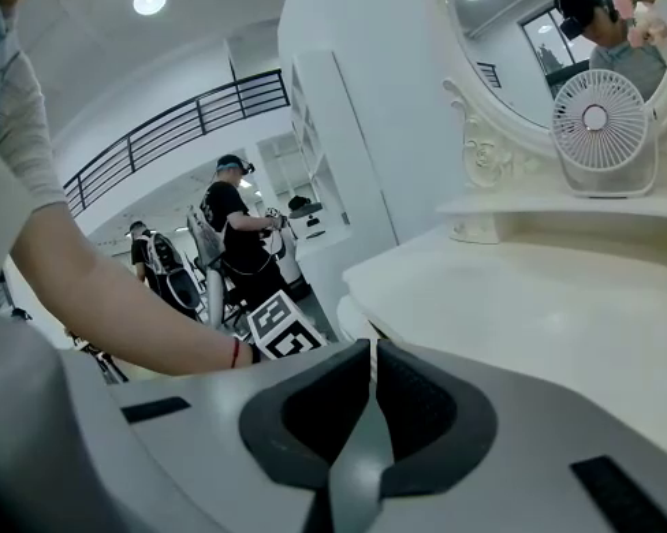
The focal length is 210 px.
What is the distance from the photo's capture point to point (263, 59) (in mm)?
2774

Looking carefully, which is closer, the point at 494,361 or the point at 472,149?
the point at 494,361

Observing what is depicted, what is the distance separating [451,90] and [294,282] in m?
2.688

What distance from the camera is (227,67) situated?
8.912 ft

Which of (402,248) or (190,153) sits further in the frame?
(190,153)

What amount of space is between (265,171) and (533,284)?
139.31 inches

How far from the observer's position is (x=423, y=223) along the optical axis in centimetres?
83.7

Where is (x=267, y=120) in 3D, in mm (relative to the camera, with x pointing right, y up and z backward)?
(-1175, 2320, -2885)

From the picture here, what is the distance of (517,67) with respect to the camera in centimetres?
19.8

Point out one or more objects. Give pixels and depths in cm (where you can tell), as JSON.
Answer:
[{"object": "tabletop", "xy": [548, 312], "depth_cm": 16.4}, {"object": "white fan", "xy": [600, 134]}, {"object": "oval mirror", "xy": [548, 11]}]

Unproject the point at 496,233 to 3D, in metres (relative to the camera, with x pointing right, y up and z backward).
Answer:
(0.339, 0.063, -0.344)

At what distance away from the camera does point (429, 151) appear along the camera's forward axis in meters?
0.573

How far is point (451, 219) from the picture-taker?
443 millimetres

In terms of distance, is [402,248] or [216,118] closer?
[402,248]

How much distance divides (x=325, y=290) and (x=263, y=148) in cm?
311.6

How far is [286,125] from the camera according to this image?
2.921 m

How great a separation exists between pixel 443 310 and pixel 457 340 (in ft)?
0.218

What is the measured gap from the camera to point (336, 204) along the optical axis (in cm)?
175.4
